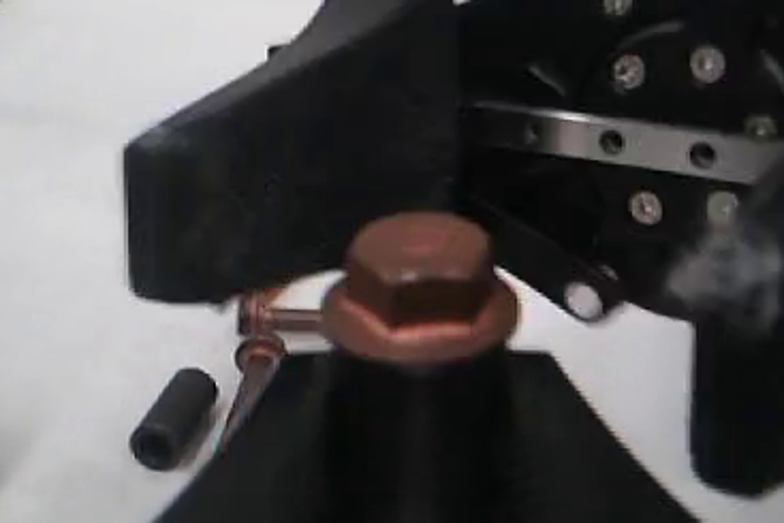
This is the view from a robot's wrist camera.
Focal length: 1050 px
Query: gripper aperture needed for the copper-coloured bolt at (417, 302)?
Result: I'd put it at 1.9 cm.
